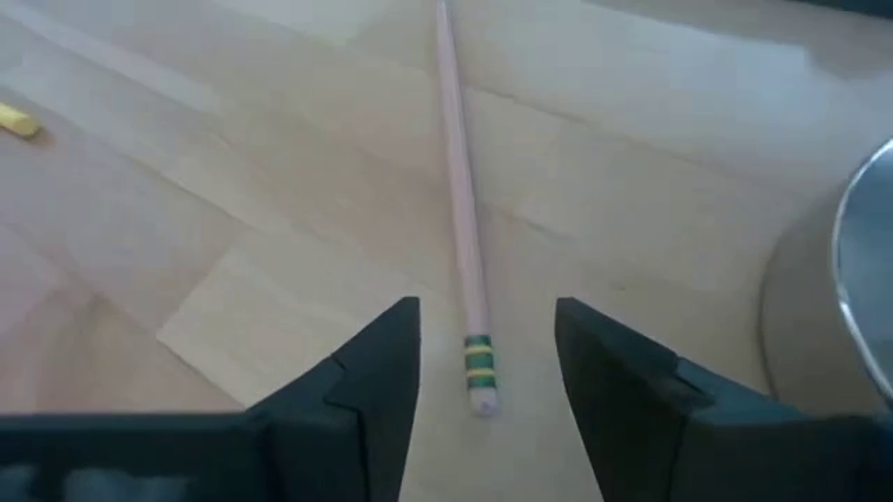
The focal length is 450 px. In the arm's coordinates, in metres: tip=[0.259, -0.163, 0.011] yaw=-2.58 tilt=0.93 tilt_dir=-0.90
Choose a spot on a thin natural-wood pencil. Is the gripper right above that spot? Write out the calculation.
Thin natural-wood pencil: pixel (458, 209)
Spot straight below the gripper: (492, 358)
Gap right in the picture: about -0.009 m
Gap up in the picture: about 0.053 m
Picture right, in the arm's axes = (cos(yaw), sin(yaw)) = (cos(-2.58), sin(-2.58)) = (-0.846, -0.533)
Picture up, in the arm's axes = (-sin(yaw), cos(yaw)) = (0.533, -0.846)
Move = gap right * picture right + gap up * picture up = -0.009 * (-0.846, -0.533) + 0.053 * (0.533, -0.846) = (0.036, -0.040) m
Goal = tip + move = (0.259, -0.163) + (0.036, -0.040) = (0.295, -0.203) m
Length of the move = sqrt(0.036^2 + (-0.040)^2) = 0.054 m
Lined up (within 0.02 m)? 0.054 >= 0.02, so no
